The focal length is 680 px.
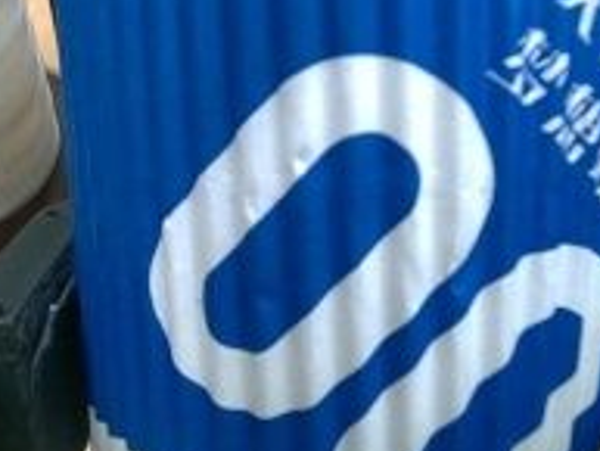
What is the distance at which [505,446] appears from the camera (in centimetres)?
6.2

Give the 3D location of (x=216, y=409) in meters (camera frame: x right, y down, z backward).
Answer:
(-0.007, 0.016, -0.060)

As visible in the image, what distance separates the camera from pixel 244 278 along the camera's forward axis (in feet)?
0.180

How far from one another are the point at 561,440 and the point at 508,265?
21 millimetres

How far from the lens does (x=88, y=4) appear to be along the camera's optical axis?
2.13 inches

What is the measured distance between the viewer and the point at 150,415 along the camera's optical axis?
64 mm

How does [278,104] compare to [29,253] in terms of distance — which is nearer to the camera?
[278,104]

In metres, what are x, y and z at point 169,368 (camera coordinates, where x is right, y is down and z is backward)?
(-0.012, 0.013, -0.061)

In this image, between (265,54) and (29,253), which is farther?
(29,253)

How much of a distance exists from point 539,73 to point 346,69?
0.047 ft

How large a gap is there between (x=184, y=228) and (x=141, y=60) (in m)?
0.014

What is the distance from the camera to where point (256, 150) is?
0.168 feet

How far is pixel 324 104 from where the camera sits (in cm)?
4.9

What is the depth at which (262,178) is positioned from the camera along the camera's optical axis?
0.052 m

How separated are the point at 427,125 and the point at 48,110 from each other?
0.674 ft

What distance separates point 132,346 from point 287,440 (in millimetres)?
17

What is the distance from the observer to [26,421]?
6.6cm

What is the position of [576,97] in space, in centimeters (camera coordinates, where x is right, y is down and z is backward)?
(2.1, -1.0, -5.2)

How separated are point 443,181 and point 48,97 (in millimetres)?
206

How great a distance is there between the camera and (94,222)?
0.203ft
